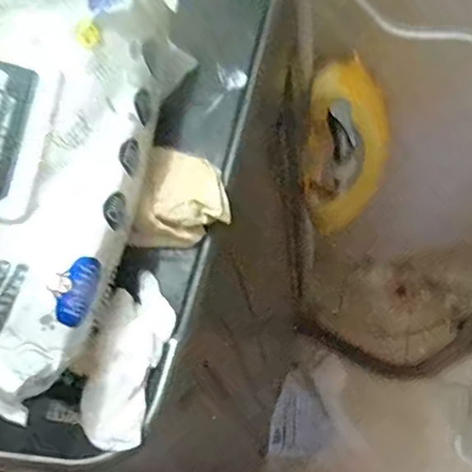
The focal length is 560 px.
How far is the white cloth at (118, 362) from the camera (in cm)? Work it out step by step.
Endpoints: (147, 270), (95, 447)
True size ≈ 11.9 cm
Apparent size = sqrt((147 - 95)^2 + (447 - 270)^2) = 184 px
Distance = focal length * true size / apparent size = 560 * 11.9 / 184 = 36.2 cm
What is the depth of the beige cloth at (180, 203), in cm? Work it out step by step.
Endpoints: (135, 217), (231, 217)
True size ≈ 6.7 cm
Apparent size = 231 - 135 = 96 px
Distance = focal length * true size / apparent size = 560 * 6.7 / 96 = 39.1 cm
